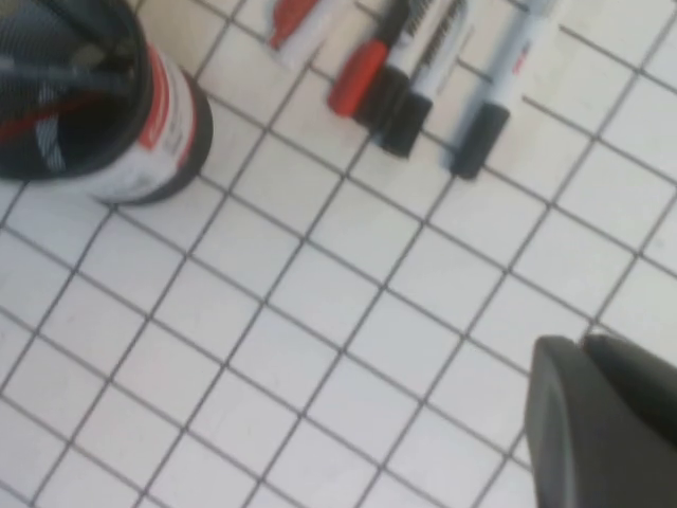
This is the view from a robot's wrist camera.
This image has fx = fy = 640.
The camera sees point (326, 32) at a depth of 13.1 inches.
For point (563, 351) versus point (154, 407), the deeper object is point (154, 407).
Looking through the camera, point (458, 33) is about 12.5 inches away.
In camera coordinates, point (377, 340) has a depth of 12.9 inches.
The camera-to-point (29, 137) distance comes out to 11.7 inches.
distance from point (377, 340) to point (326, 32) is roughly 6.4 inches
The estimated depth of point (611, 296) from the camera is 12.5 inches.
